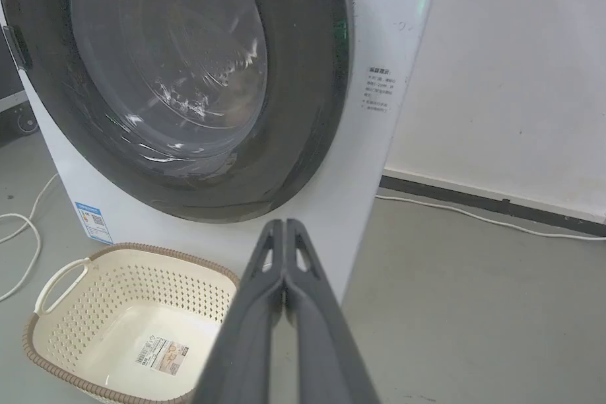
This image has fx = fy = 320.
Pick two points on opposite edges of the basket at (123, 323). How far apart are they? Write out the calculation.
Real size ≈ 25.3 cm
Edges: (93, 397), (156, 247)
Apparent size = √((156 − 93)² + (397 − 247)²) = 163 px
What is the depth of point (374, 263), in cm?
79.4
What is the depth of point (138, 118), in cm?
52.9
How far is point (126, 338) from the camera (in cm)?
60.8
